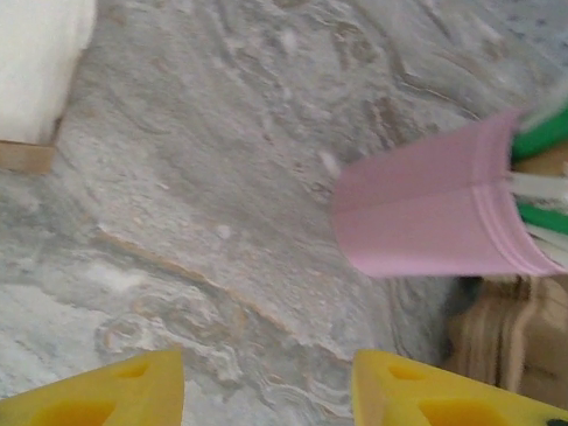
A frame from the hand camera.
Operator: how far is point column 132, row 337 from point column 104, row 313 in real life
Robot: around 0.9 inches
Operator: Give an estimate of the distance between point column 364, row 145 and point column 520, row 166.
Robot: around 6.8 inches
Operator: Check: point column 62, row 231 nearer than 30 inches to camera?
Robot: yes
Operator: Please report the distance between the lens and point column 520, row 166.
Robot: around 9.8 inches
Operator: When you look at this picture and think about how far things are from the camera, which would you say is nearer, point column 104, row 313 or point column 9, row 16?
Robot: point column 9, row 16
Operator: Could you check if point column 364, row 145 is closer to the camera than 9.4 inches?
Robot: no
Operator: distance camera point column 429, row 213
Robot: around 11.5 inches
Operator: If I'm looking through this camera, how far away is point column 132, row 337?
Robot: around 11.3 inches
